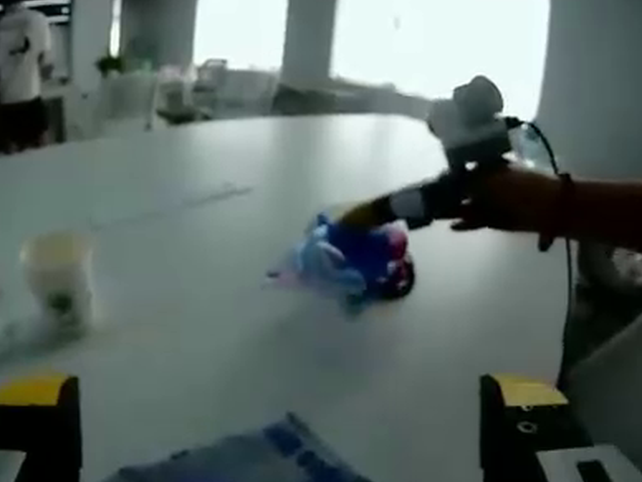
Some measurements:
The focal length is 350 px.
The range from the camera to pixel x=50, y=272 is 21.1 cm.
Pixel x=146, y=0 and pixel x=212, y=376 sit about 625.5 cm from each other.
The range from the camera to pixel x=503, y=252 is 54.3 cm.
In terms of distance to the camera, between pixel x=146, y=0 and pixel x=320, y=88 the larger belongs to pixel x=146, y=0.
